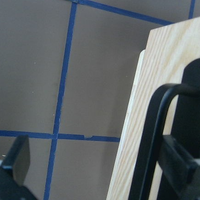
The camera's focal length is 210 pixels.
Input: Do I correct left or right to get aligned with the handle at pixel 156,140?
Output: right
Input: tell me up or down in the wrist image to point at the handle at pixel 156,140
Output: up
